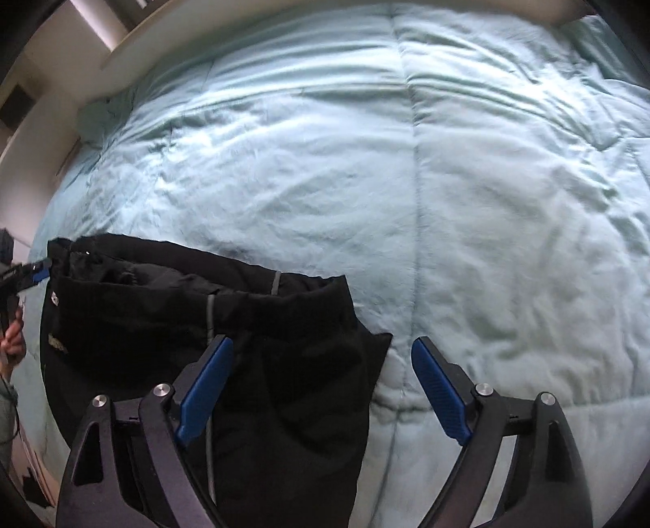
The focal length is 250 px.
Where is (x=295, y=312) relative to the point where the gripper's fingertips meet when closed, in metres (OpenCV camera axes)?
(-0.019, -0.012, 0.019)

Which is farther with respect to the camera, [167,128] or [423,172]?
[167,128]

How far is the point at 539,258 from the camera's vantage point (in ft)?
0.47

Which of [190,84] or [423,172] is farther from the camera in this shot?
[190,84]

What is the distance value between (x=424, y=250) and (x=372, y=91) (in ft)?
0.67

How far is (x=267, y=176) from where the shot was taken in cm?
22.4

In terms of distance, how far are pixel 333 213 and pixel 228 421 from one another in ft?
0.57

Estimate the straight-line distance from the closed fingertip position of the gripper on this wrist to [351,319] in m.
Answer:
0.04

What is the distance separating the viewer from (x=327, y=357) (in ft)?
0.50

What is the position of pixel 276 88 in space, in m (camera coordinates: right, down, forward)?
(-0.067, -0.248, 0.270)

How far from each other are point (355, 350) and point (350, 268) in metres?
0.06

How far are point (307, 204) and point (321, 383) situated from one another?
0.458ft

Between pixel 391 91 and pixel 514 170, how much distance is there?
0.528 ft

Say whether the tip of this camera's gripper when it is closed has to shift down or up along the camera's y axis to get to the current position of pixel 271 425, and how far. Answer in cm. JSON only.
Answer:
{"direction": "down", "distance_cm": 6.9}

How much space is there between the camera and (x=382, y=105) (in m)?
0.22

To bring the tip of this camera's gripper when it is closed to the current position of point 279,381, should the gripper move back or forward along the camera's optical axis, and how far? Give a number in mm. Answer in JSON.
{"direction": "forward", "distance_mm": 26}

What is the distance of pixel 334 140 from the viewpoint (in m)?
0.22

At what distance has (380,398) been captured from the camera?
15.3 centimetres

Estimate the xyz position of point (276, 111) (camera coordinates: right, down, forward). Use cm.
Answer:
(-5.8, -19.1, 25.4)

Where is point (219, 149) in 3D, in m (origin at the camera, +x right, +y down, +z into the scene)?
(-0.128, -0.147, 0.258)

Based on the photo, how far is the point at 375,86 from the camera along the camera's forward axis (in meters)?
0.23

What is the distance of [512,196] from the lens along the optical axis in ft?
0.53

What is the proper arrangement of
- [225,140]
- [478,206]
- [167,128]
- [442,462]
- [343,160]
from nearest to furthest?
[442,462], [478,206], [343,160], [225,140], [167,128]

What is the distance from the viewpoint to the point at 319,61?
0.873 ft

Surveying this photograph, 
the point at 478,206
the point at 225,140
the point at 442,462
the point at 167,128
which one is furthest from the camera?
the point at 167,128

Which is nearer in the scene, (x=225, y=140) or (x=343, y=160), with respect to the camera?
(x=343, y=160)

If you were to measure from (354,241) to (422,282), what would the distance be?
58 mm
